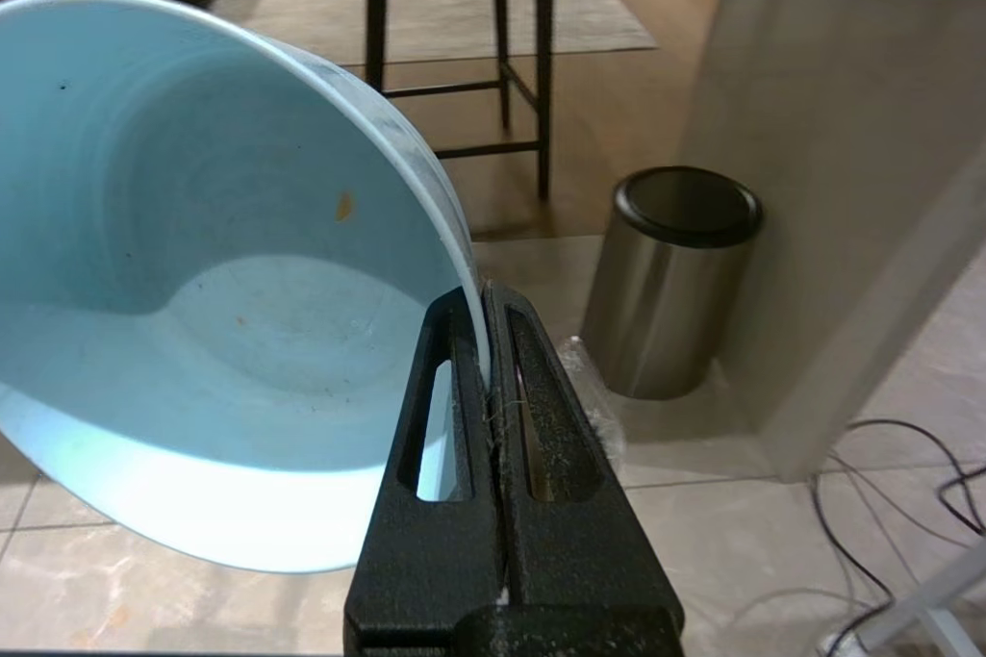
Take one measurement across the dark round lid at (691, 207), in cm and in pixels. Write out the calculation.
Real span ≈ 19.5 cm
Edges: (616, 207), (761, 207)
Span in the image = 761 − 616 = 145 px
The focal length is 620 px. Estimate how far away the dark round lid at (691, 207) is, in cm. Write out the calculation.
Depth = focal length × real span ÷ span in the image = 620 × 19.5 ÷ 145 = 83.4 cm
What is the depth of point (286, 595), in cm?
81.2
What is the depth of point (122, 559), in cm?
84.8
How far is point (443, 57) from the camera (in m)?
2.128
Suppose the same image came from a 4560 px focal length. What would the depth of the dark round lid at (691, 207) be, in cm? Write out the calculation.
Depth = focal length × real span ÷ span in the image = 4560 × 19.5 ÷ 145 = 613.2 cm
